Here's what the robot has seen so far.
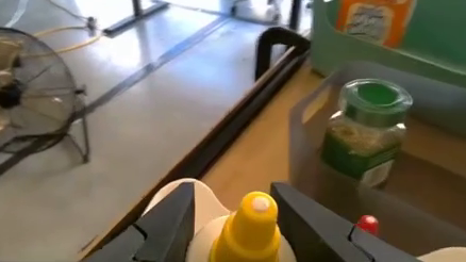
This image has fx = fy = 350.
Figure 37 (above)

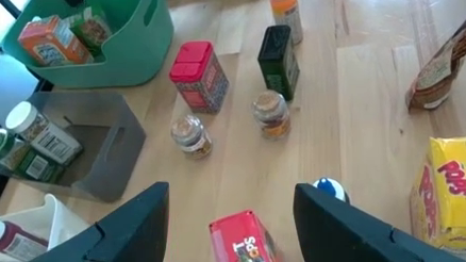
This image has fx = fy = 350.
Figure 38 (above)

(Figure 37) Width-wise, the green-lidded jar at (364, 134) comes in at 53 mm.
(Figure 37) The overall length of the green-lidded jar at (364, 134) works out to 75 mm.
